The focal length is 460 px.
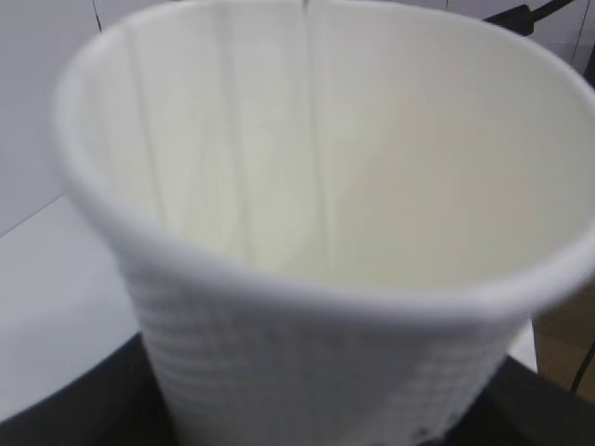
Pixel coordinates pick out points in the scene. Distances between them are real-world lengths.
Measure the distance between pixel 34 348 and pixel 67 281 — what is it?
0.09m

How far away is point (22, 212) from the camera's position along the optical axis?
57.2 centimetres

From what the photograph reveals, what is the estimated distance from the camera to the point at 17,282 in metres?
0.48

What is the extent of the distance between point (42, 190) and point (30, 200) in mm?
20

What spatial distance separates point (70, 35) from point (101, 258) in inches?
10.88

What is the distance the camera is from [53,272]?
0.49 meters

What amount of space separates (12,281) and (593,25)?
4.715 feet

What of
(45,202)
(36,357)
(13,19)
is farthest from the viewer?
(45,202)

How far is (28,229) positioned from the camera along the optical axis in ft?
1.85

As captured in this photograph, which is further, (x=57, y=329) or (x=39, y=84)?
(x=39, y=84)

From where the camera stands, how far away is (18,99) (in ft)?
1.70

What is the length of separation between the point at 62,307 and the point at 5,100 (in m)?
0.24

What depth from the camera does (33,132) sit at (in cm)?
55.1

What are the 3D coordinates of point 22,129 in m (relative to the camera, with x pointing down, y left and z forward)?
(-0.091, 0.319, 0.536)

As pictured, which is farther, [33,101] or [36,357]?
[33,101]

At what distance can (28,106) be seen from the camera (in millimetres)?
534

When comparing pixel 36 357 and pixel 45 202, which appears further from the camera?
pixel 45 202

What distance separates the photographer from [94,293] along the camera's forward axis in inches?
18.37

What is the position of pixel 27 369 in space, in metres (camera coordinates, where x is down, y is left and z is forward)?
(0.136, 0.227, 0.388)

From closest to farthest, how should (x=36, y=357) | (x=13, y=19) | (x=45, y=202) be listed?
(x=36, y=357) → (x=13, y=19) → (x=45, y=202)

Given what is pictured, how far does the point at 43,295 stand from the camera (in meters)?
0.47

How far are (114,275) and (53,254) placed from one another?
0.09 meters

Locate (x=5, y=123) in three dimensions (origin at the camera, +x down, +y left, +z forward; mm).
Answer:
(-94, 325, 513)
